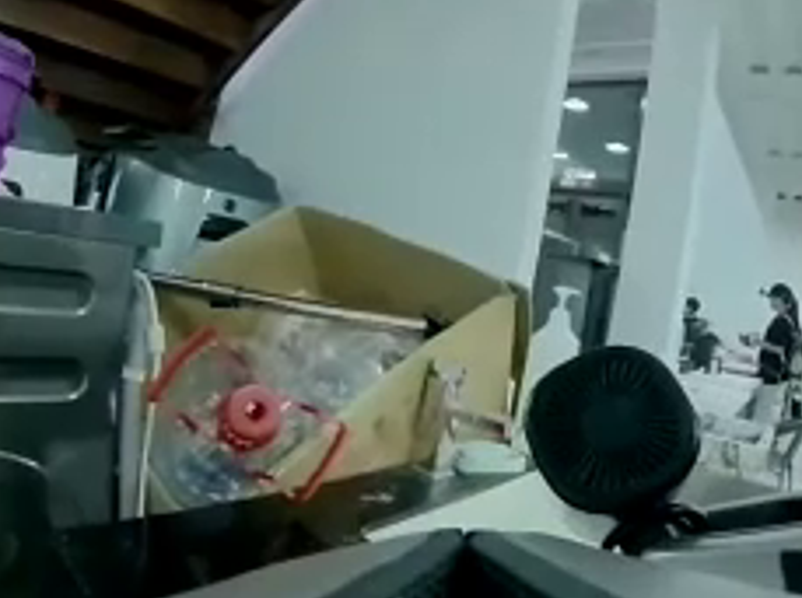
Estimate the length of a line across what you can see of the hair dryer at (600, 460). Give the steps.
True size ≈ 6.4 cm
Edge pixels: (551, 486), (692, 415)
Size in the image = √((692 − 551)² + (486 − 415)²) = 158 px
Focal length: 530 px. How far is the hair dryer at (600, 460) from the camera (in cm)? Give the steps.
Distance = focal length × true size / size in the image = 530 × 6.4 / 158 = 21.5 cm
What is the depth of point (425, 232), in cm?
158.6
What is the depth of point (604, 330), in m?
2.21
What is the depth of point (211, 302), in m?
0.88
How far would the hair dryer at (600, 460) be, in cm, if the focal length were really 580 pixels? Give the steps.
Distance = focal length × true size / size in the image = 580 × 6.4 / 158 = 23.5 cm
